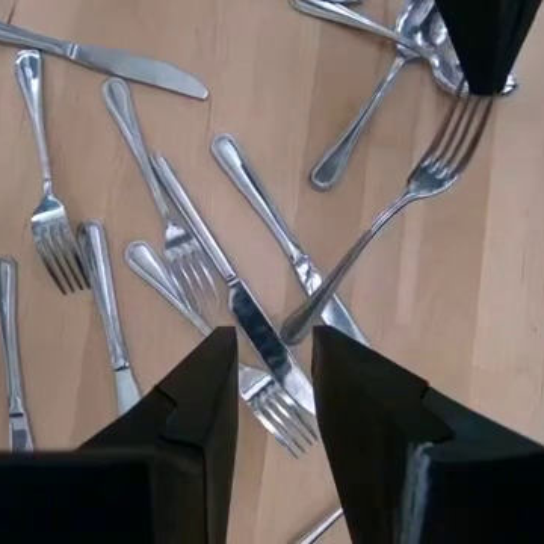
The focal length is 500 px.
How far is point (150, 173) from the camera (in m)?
0.370
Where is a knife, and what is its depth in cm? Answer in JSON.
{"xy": [117, 62], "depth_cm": 37.7}
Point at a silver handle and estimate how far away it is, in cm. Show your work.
Location: (117, 97)
Edge pixels: (110, 79), (169, 217)
Span in pixels = √((169 - 110)² + (217 - 79)²) = 150 px
Real span ≈ 11.6 cm
Distance from the camera = focal length × real span / span in pixels = 500 × 11.6 / 150 = 38.7 cm
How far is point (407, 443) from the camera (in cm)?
6.1
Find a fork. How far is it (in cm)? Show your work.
Location: (53, 236)
Edge pixels: (16, 56), (68, 294)
Span in pixels = √((68 - 16)² + (294 - 56)²) = 244 px
Real span ≈ 18.7 cm
Distance from the camera = focal length × real span / span in pixels = 500 × 18.7 / 244 = 38.3 cm
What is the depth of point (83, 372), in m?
0.359
